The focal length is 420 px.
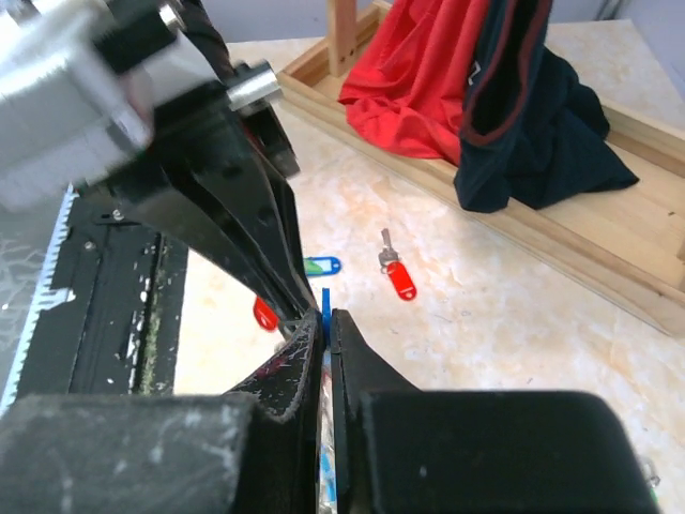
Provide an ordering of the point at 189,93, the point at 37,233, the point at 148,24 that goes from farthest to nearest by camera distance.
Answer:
the point at 37,233 → the point at 189,93 → the point at 148,24

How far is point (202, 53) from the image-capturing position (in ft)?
0.539

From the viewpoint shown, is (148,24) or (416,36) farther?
(416,36)

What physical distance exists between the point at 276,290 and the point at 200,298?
29.3 cm

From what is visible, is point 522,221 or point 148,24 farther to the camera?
point 522,221

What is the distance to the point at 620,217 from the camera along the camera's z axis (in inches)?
19.87

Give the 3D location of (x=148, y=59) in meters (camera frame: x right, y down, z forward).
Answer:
(-0.044, -0.045, 0.093)

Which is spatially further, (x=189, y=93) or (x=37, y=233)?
(x=37, y=233)

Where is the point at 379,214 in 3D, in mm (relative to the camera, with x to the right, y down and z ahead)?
(46, -56, 519)

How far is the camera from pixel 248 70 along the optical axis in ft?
0.485

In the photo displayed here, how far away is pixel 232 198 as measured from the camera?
16.1 centimetres

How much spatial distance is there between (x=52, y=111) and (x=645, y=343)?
53.2 cm

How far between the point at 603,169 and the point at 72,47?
565 millimetres

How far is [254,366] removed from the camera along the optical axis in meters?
0.431

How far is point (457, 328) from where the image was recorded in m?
0.448

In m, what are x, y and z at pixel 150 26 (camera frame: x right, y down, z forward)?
(-0.040, -0.049, 0.087)

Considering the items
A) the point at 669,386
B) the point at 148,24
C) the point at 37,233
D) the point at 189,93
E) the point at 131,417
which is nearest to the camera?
the point at 131,417

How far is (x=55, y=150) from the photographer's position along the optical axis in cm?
9.2

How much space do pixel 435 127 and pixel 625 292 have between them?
27.1cm

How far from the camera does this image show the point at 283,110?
61.0 centimetres

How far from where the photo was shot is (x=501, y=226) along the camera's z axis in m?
0.489

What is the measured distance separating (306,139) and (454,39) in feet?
0.749
